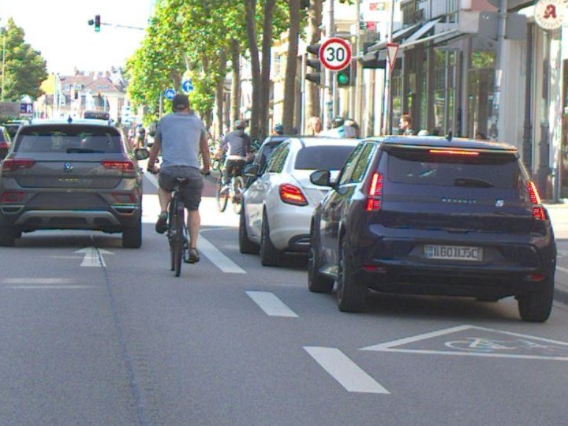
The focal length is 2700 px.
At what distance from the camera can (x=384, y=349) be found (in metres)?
19.0

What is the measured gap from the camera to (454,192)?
877 inches

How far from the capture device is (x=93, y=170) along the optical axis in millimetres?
31408

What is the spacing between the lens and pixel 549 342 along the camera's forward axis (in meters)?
20.4

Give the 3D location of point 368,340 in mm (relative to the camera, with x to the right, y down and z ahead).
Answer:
(611, 922, 19756)

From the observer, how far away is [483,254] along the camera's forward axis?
2220cm

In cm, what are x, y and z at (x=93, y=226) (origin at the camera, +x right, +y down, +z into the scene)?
(-224, 16, 3179)

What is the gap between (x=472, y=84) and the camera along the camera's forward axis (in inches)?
2793

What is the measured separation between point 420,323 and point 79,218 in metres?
10.3

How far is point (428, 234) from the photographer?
72.5 feet

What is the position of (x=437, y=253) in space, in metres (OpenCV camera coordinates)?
(1.25, 0.33, 22.18)

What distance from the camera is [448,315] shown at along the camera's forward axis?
22.8 m

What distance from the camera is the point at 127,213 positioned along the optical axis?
31.4 meters
